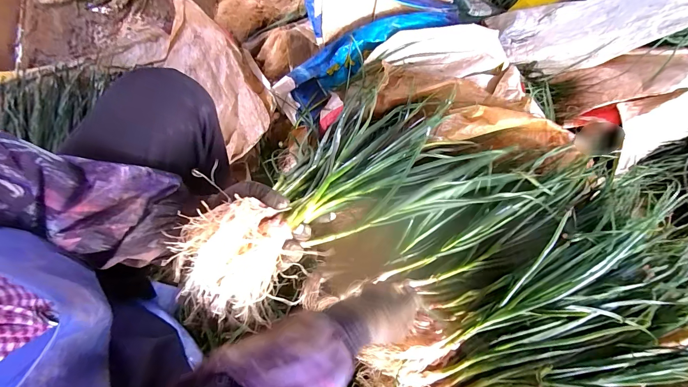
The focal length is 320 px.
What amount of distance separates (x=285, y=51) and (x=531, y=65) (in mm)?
721

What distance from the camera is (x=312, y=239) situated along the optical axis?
393 millimetres

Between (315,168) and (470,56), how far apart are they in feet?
1.769

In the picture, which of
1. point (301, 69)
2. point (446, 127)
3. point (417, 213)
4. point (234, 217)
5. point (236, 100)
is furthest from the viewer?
point (236, 100)

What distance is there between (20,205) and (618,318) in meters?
0.758

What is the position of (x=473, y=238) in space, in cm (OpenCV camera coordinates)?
(21.4, 7.4, 53.6)

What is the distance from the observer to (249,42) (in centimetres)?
95.1

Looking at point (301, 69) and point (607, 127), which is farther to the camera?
point (607, 127)

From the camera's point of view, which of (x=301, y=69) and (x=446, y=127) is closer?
(x=446, y=127)

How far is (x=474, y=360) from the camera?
49.7cm

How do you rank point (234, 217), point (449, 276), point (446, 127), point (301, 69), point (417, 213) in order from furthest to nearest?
point (301, 69), point (446, 127), point (449, 276), point (417, 213), point (234, 217)

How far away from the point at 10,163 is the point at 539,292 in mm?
652

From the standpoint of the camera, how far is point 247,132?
0.785m

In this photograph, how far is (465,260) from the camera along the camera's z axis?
532 mm

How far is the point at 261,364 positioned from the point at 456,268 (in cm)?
34.5

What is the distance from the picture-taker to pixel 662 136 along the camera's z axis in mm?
890

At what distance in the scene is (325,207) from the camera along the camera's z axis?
414 millimetres

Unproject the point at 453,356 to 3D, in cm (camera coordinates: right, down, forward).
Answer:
(17.5, 26.2, 52.1)

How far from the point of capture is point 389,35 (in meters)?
0.733

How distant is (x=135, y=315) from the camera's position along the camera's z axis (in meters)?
0.356

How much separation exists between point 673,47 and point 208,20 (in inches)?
48.72

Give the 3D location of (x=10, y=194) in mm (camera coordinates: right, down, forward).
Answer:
(-292, 1, 284)

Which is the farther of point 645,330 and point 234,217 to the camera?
point 645,330
